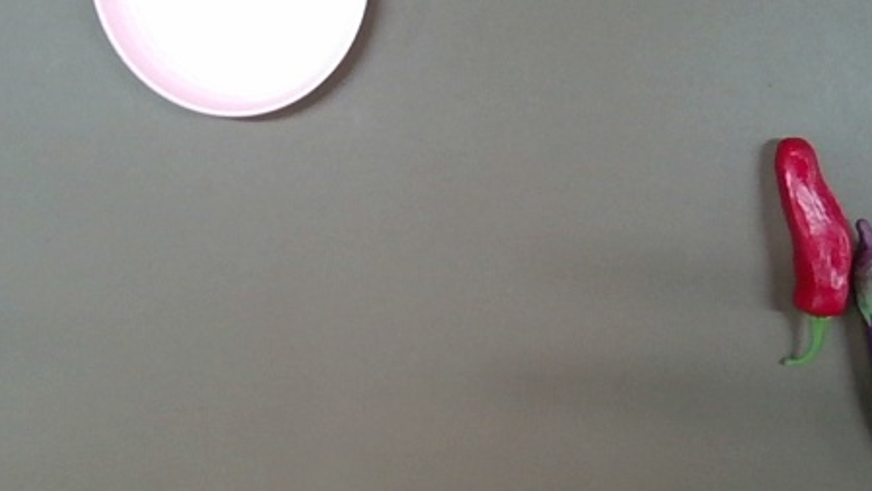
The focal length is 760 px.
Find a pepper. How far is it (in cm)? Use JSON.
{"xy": [820, 231], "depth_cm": 54.3}
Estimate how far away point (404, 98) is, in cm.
56.2
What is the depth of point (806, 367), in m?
0.599
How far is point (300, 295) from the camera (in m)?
0.599
